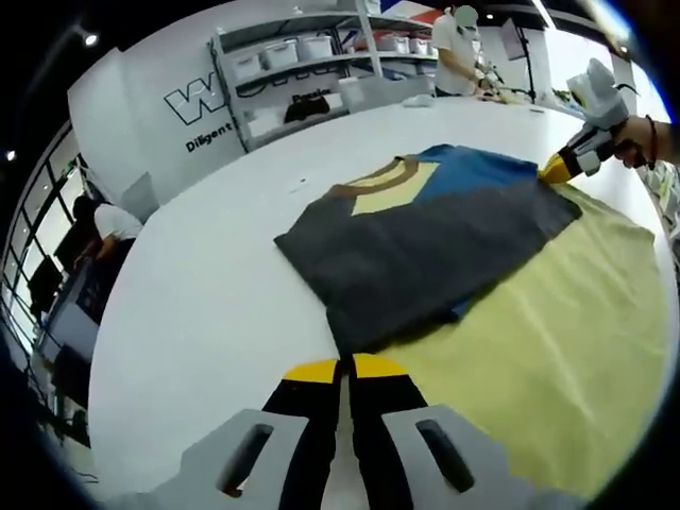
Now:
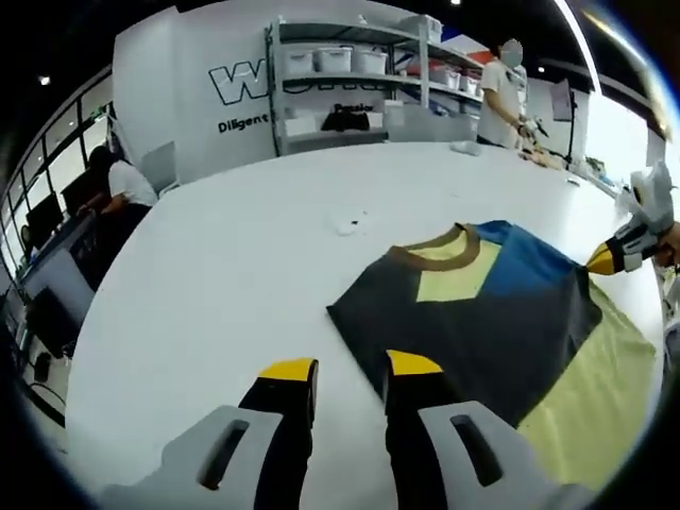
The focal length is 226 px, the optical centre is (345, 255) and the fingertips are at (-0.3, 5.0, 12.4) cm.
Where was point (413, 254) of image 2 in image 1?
[350, 186]
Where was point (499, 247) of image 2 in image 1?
[438, 164]
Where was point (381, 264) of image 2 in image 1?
[321, 199]
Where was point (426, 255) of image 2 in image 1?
[363, 184]
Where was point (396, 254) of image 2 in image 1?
[336, 190]
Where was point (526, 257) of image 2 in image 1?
[469, 166]
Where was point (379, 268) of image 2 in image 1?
[318, 203]
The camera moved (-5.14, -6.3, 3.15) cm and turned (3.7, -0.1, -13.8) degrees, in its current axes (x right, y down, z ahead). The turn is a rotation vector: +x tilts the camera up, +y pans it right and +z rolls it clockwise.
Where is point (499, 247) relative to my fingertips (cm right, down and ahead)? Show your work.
Match in image 1: (438, 164)
Lens distortion: too large to triangulate
Depth by eye ≈ 25.1 cm
Right of the camera ≈ 20.7 cm
Down from the camera ≈ -1.1 cm
Offset = (right, down, depth) - fingertips = (20.7, -1.1, 25.1) - (-0.3, 5.0, 12.4) = (21.0, -6.1, 12.7) cm
Between the fingers? no
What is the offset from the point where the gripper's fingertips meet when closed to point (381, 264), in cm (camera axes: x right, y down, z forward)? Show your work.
Match in image 1: (321, 199)
Lens distortion: small
Corrected for the turn = (321, 199) rotated by (-3.7, 0.1, 13.8) degrees = (334, 210)
Disparity in y = 210 - 264 = -54 px
Pixels from centre = 210 - 255 = -45 px
Depth = (focal length * move down - pixels from centre * move ahead) / disparity = (226 * (-6.3) - (-45) * 3.15) / (-54) = (-1423.8 - (-141.75)) / (-54) = -1282.05 / (-54) = 23.7 cm
Right of the camera = (x - centre x) * depth / focal length = (381 - 345) * 23.7 / 226 = 3.8 cm
Down from the camera = (y - centre y) * depth / focal length = (264 - 255) * 23.7 / 226 = 0.9 cm
Offset = (right, down, depth) - fingertips = (3.8, 0.9, 23.7) - (-0.3, 5.0, 12.4) = (4.1, -4.1, 11.3) cm
Between the fingers? no
